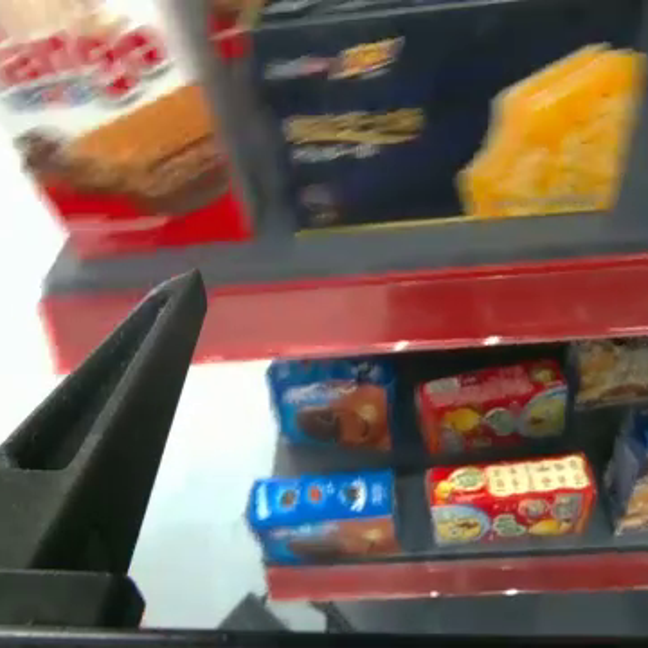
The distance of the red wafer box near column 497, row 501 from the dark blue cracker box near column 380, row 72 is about 44 centimeters.
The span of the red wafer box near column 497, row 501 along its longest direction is 16 centimeters.
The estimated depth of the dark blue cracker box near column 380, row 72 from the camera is 23 centimeters.
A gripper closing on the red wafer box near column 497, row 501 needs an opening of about 8 centimeters.
